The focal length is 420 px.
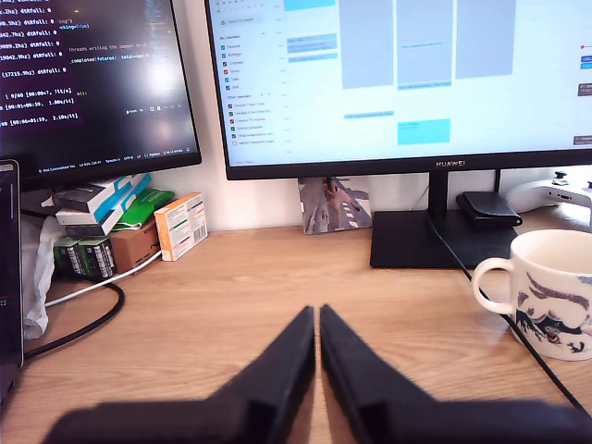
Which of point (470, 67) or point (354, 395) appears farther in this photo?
point (470, 67)

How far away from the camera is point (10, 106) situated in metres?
0.498

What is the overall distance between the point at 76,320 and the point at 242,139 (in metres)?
0.294

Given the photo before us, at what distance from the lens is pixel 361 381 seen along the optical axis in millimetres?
85

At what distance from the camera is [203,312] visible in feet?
1.532

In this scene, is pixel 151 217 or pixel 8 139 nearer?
pixel 8 139

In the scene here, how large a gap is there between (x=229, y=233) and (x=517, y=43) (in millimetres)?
465

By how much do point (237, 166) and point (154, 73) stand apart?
172mm

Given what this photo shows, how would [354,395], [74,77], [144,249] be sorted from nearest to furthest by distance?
[354,395], [74,77], [144,249]

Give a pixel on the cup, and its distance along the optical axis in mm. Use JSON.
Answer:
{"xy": [547, 291], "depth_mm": 329}

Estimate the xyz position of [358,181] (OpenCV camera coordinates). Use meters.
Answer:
(0.088, -0.058, 0.622)

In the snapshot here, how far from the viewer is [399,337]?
1.253ft

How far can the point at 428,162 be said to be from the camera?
504 mm

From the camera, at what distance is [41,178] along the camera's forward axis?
533 mm

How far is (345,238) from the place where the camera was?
0.598 m

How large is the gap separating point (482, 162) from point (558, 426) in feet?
1.605

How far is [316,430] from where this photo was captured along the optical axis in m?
0.301

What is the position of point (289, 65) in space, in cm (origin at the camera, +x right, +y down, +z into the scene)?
(-1.2, -18.4, 49.6)
